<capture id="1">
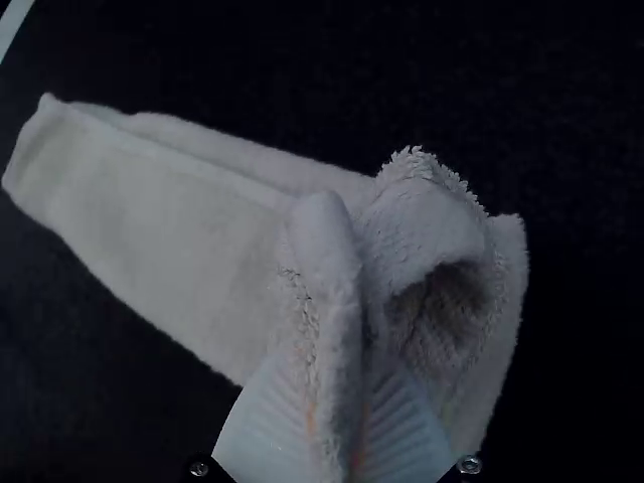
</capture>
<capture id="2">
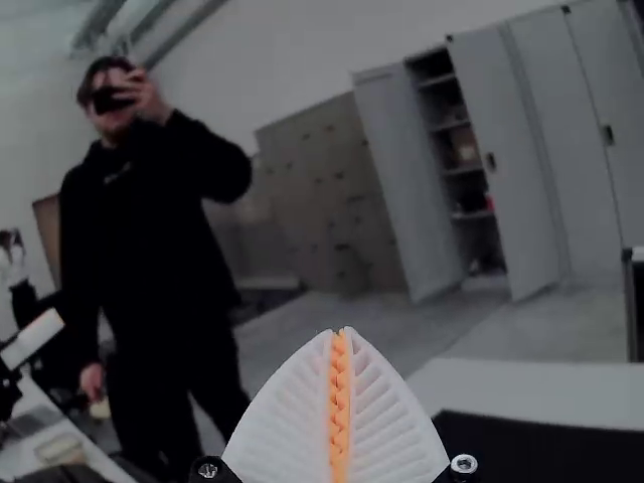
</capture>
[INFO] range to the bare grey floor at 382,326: 4.16 m
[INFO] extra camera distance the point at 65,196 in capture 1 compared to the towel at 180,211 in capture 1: 0.05 m
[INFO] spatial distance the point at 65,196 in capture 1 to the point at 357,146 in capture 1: 0.18 m
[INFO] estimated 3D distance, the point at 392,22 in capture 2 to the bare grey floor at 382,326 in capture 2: 2.45 m
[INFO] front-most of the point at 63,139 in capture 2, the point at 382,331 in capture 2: the point at 382,331 in capture 2
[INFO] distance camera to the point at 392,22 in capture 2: 4.21 m
